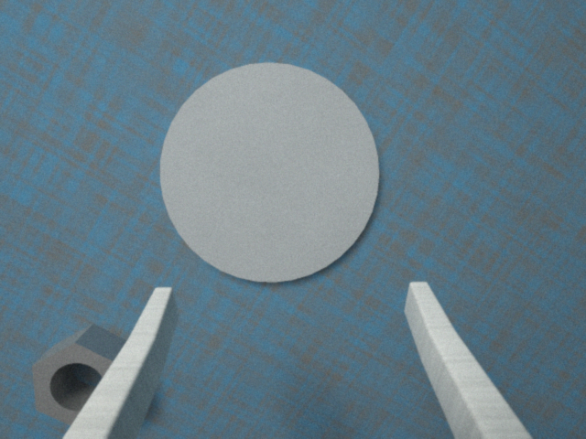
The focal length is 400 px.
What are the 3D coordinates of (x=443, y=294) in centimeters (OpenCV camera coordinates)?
(8.0, 4.0, 21.3)

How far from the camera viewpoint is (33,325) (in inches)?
7.81

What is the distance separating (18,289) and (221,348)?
103mm

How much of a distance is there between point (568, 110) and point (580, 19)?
4.3 cm

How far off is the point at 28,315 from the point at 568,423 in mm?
302

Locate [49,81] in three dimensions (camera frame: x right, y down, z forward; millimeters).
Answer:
(-110, -62, 180)

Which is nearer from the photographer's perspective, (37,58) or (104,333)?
(37,58)

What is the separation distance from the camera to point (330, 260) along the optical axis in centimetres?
20.0

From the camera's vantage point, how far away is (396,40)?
0.188 metres

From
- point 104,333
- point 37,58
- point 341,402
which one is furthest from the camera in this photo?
point 341,402

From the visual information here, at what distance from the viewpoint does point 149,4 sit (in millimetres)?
178

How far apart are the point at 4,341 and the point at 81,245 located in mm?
64

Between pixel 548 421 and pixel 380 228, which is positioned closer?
pixel 380 228

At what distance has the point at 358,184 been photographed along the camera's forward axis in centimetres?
19.5

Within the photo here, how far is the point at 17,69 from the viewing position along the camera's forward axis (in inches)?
7.01

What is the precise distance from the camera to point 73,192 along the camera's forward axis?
0.620 ft

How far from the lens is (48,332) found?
0.655 ft
